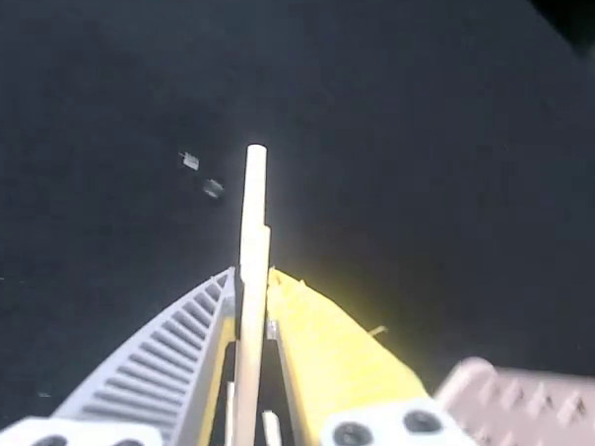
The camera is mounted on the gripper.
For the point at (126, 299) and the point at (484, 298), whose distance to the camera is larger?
The point at (484, 298)
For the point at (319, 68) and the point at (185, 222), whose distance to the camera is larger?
The point at (319, 68)
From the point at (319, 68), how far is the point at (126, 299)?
0.168 metres
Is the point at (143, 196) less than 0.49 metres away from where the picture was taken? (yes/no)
Yes
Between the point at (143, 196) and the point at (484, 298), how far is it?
0.195 metres
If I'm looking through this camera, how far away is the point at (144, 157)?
0.227 metres
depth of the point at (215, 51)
0.250 metres
